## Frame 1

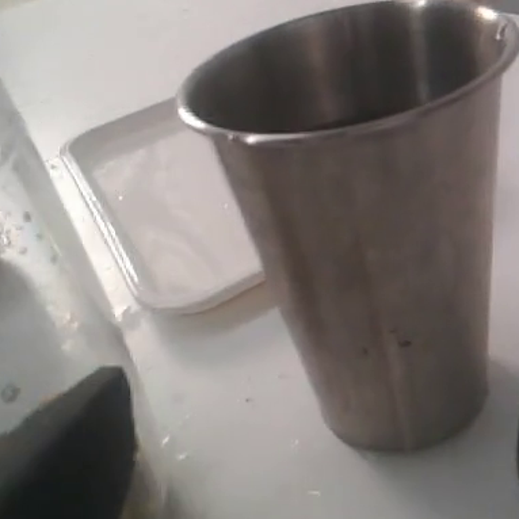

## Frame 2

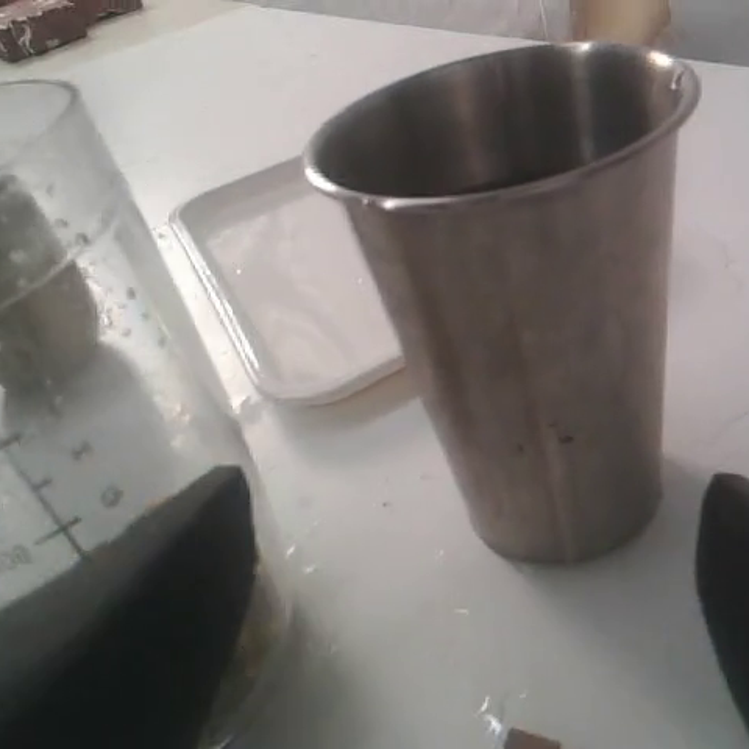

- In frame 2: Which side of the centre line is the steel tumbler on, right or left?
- right
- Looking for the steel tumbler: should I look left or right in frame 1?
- right
